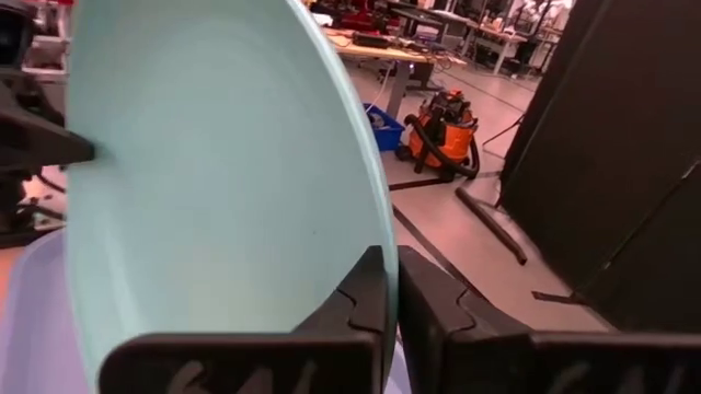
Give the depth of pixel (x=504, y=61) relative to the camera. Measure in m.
Roughly 5.632 metres.
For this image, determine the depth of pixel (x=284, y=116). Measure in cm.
Roughly 12.7 centimetres.
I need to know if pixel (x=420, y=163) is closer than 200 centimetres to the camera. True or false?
False.
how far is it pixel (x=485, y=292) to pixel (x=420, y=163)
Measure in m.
Roughly 1.253 metres.
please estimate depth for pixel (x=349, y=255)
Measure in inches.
Roughly 4.7 inches.
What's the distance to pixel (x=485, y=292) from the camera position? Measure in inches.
Roughly 72.0 inches.
